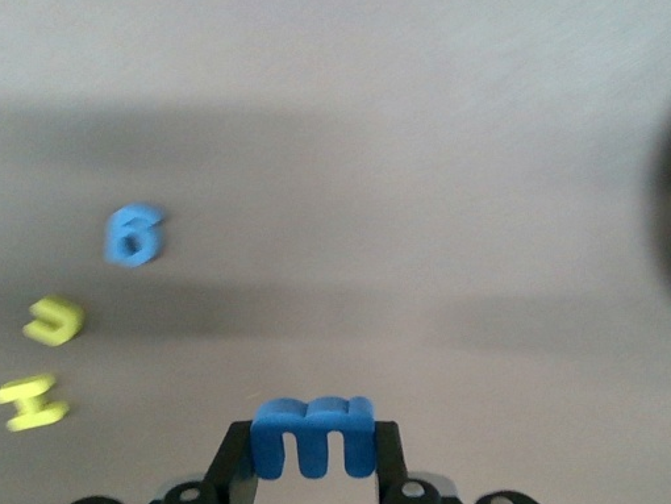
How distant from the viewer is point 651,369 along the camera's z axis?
11.45 inches

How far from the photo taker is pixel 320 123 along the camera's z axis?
258mm

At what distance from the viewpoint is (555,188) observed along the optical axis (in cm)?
26.2

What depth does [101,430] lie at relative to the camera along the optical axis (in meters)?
0.320

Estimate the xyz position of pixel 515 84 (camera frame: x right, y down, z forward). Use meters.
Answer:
(0.088, -0.082, 0.248)

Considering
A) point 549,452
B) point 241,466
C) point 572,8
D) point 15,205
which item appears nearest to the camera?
point 241,466

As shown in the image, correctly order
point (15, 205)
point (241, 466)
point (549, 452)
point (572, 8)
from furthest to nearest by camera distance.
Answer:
point (549, 452) → point (15, 205) → point (572, 8) → point (241, 466)

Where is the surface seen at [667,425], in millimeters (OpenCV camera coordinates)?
(203, 106, 302)

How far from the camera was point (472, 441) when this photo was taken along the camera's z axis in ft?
1.020

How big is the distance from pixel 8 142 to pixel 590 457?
0.381 meters

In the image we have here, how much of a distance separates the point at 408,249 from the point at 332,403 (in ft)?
0.472

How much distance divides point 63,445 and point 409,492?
29.3cm

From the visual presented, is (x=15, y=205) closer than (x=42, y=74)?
No

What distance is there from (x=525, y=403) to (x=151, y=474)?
0.790ft

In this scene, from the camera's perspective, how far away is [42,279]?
11.43 inches

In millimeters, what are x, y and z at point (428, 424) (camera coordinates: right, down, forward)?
(57, 106, 308)

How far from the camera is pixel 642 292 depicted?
277 mm

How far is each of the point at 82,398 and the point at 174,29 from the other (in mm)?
222

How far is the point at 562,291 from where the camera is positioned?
27.9 centimetres

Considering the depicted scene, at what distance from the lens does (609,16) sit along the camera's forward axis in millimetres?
237

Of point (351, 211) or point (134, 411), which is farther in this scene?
point (134, 411)

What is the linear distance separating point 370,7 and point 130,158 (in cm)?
14.3
